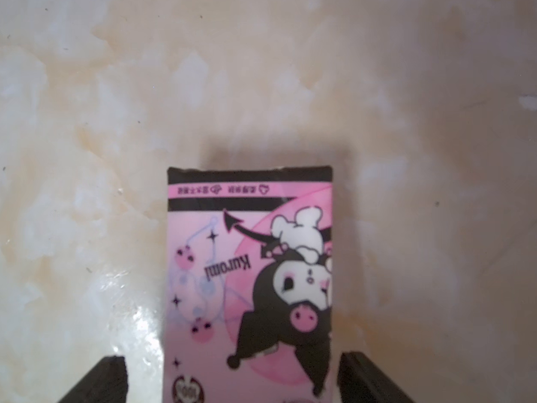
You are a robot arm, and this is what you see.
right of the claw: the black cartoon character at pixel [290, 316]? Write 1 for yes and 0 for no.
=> 1
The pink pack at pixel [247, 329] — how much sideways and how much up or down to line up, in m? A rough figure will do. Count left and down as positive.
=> (-0.01, -0.02)
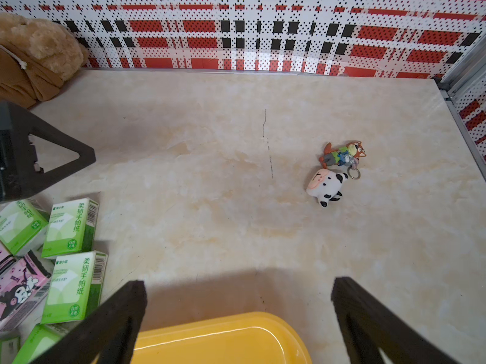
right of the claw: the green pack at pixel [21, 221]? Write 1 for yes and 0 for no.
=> 0
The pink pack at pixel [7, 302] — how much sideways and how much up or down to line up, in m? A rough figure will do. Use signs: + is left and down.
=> (+0.29, +0.16)
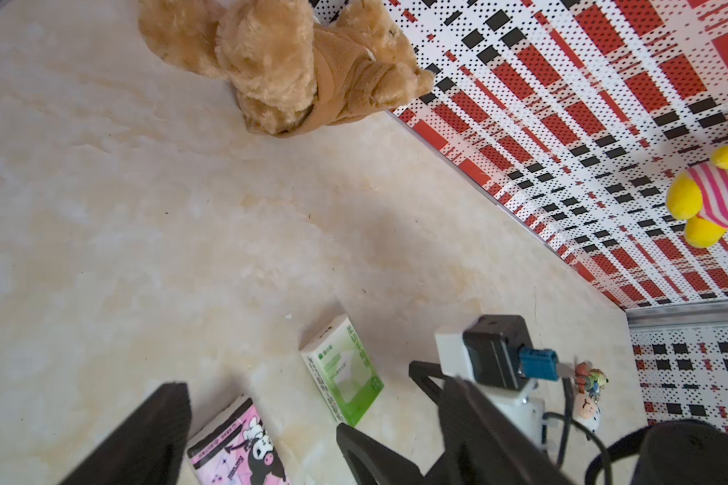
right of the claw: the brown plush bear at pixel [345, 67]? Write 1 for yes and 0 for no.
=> 1
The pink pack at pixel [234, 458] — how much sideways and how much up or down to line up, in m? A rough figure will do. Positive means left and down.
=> (+0.06, +0.18)
